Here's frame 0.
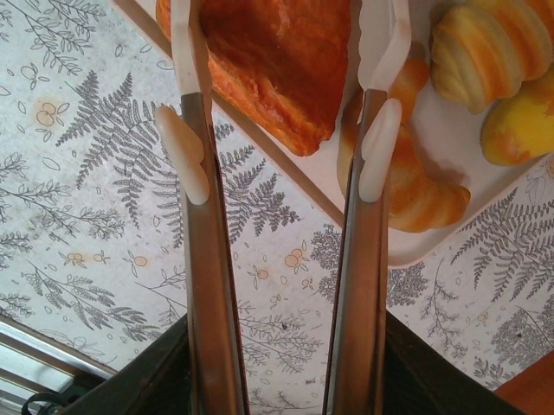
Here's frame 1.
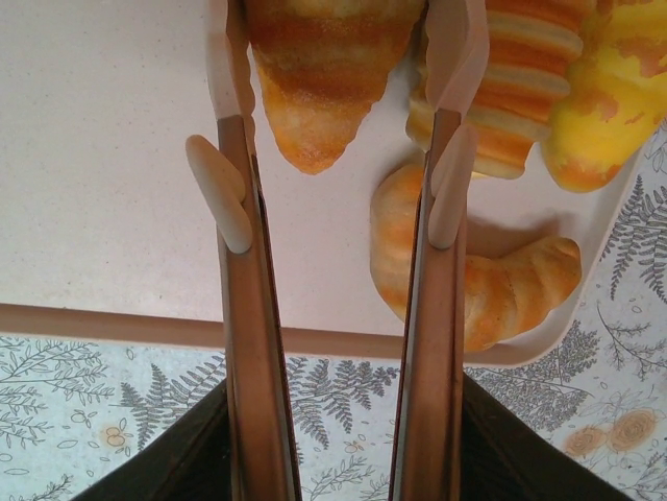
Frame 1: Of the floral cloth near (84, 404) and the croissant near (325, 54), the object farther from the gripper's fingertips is the floral cloth.
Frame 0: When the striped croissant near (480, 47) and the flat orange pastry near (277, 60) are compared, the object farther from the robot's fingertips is the striped croissant.
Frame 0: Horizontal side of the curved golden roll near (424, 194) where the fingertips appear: left
